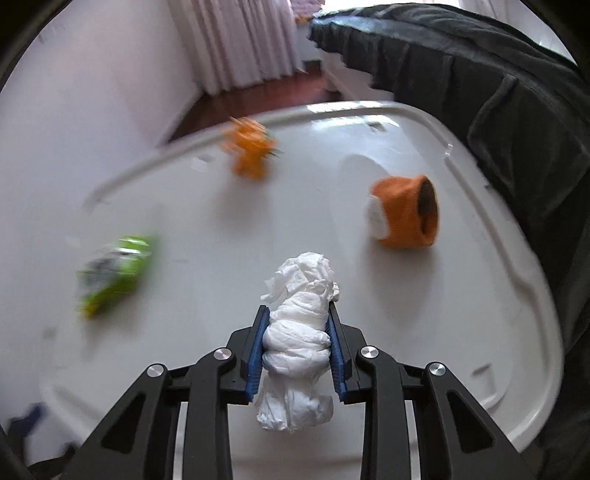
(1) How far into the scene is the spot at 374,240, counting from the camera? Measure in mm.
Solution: 168mm
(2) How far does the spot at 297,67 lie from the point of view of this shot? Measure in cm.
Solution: 138.5cm
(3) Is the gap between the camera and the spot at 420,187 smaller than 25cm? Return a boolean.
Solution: true
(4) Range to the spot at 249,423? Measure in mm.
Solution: 115mm
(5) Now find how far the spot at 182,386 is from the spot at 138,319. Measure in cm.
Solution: 15.1cm
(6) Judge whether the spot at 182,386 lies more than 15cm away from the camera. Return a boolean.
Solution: false
